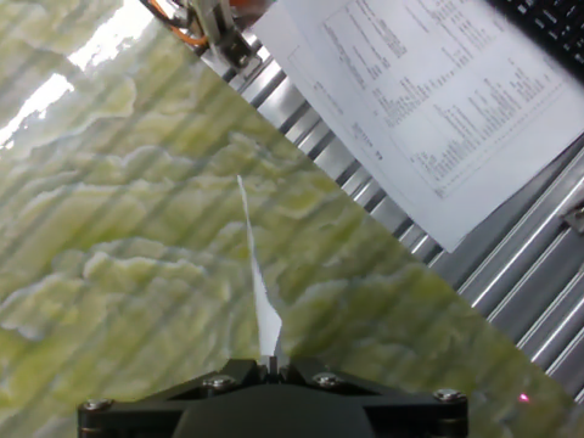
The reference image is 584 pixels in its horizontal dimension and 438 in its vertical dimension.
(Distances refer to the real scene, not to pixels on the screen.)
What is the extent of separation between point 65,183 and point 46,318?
13.5 cm

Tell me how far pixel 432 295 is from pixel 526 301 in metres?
0.094

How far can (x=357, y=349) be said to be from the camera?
547 mm

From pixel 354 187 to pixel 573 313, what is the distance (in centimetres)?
25.2

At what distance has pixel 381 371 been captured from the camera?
54.7 centimetres

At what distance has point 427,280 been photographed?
1.818 ft

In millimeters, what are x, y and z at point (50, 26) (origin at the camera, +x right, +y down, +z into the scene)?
(-247, -197, 561)

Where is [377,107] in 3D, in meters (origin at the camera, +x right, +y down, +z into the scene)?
(0.086, -0.111, 0.548)

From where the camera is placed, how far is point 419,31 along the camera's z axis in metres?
0.569

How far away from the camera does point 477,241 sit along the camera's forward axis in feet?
1.835

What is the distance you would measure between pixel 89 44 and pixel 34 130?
0.104m

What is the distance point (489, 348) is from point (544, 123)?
0.235 m

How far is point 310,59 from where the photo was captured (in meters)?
0.510

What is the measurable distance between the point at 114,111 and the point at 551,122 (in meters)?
0.446

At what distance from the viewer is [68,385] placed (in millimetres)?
538

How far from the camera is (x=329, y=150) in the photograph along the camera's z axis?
0.560 metres

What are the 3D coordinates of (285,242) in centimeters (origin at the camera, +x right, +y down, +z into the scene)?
(-0.7, 2.4, 55.2)

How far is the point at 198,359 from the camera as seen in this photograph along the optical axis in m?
0.542
